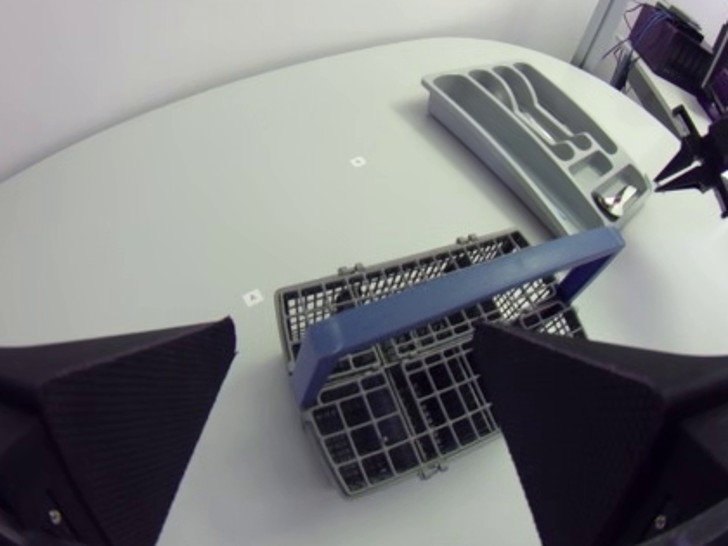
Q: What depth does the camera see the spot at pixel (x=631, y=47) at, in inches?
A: Roughly 41 inches.
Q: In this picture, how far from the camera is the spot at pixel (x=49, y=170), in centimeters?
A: Roughly 43 centimeters.
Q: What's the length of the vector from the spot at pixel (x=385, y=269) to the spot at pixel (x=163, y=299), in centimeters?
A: Roughly 24 centimeters.
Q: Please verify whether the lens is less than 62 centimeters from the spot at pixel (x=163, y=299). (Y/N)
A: Y.
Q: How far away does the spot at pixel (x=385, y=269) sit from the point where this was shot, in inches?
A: Roughly 11 inches.
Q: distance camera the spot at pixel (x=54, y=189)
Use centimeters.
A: Roughly 42 centimeters.
